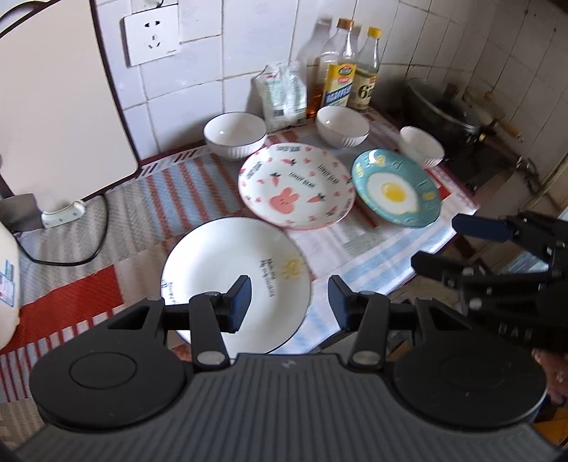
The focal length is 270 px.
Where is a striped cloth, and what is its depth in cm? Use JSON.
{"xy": [186, 189], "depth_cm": 44.5}
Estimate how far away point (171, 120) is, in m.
0.454
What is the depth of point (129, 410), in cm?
3.7
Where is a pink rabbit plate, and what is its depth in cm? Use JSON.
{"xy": [294, 185], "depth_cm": 47.4}
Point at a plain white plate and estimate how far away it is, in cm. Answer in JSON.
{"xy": [223, 249], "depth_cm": 37.3}
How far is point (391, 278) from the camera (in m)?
0.394
